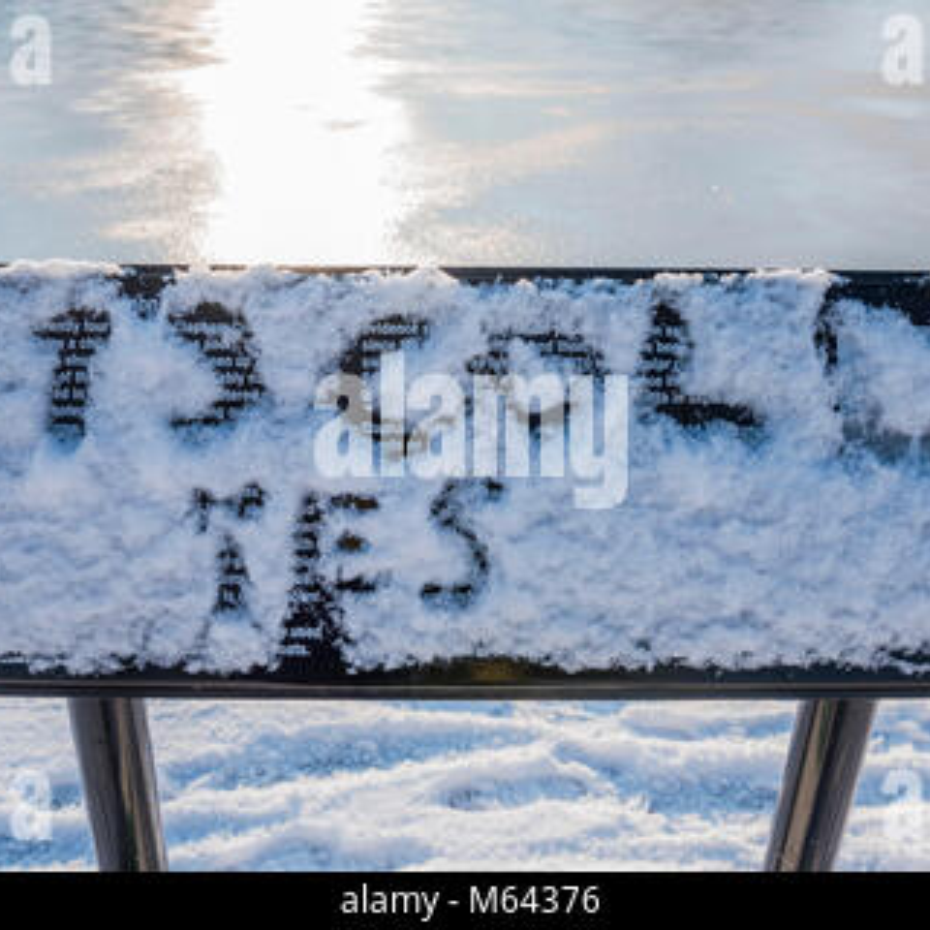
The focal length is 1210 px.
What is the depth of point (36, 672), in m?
0.870
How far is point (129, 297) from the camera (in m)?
0.906
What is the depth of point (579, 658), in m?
0.871
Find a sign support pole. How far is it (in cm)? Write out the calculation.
Pixel: (120, 783)
Edge pixels: (103, 698), (138, 870)
Size in the image = √((138 − 103)² + (870 − 698)²) = 176 px
Physical size ≈ 14.0 cm
Depth = focal length × physical size / size in the image = 1210 × 14.0 / 176 = 96.2 cm
